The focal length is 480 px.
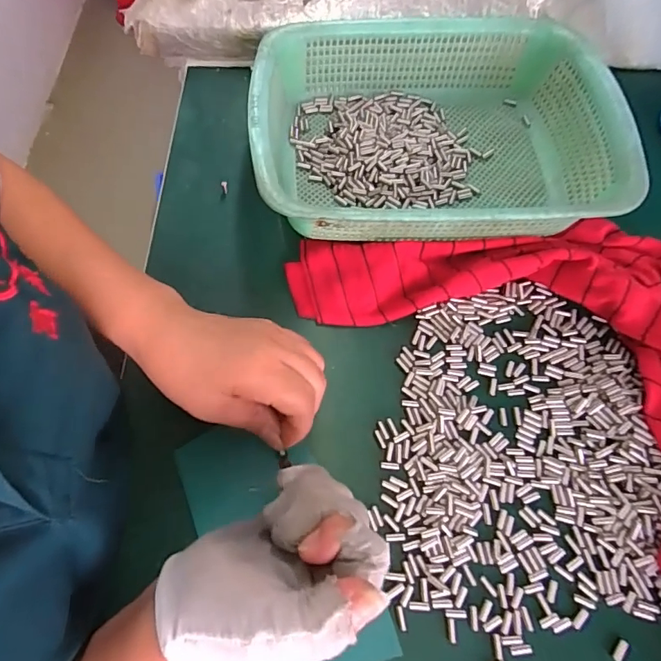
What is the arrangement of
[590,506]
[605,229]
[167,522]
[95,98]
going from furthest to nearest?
[95,98] → [605,229] → [590,506] → [167,522]

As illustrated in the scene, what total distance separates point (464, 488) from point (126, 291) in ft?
0.89

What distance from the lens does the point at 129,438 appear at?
0.35 m

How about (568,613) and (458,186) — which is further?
(458,186)

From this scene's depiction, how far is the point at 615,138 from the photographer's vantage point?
0.39 metres

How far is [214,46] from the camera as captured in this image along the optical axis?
1.498ft

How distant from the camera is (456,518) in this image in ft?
1.16

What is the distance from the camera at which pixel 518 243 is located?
40.2cm

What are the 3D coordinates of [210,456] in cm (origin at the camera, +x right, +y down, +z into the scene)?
(-8.9, 9.0, 35.3)

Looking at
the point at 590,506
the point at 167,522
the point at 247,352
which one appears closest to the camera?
the point at 247,352

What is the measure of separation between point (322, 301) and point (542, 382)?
18.3 centimetres

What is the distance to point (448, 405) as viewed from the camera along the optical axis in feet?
1.25

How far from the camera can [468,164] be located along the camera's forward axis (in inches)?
17.85

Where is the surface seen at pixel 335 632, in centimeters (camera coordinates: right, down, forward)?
(0.1, 12.4, 21.4)

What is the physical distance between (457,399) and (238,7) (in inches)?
17.12

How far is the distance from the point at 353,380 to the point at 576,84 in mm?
325

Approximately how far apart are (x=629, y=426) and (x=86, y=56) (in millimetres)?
1743

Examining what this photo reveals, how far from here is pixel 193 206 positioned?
0.42m

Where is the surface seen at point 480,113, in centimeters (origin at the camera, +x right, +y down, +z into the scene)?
(14.9, -21.9, 47.3)

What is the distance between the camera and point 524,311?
16.27 inches

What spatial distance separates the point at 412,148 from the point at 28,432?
384mm

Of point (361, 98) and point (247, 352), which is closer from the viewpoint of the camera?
point (247, 352)

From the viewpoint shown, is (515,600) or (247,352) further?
(515,600)
